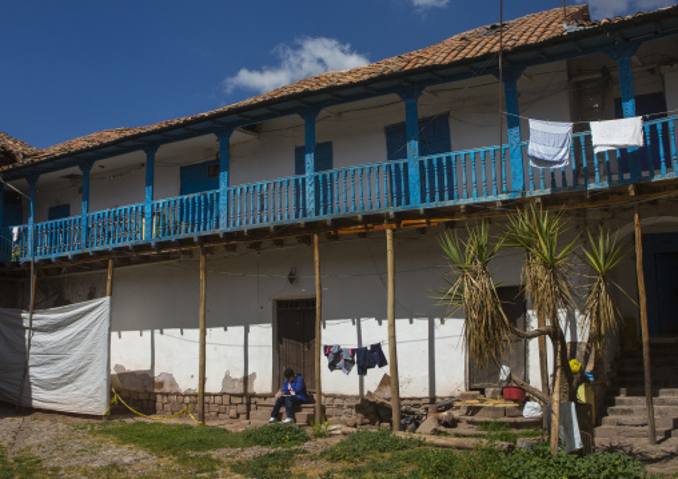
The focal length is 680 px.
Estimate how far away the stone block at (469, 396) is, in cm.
1175.0
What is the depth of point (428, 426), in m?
10.883
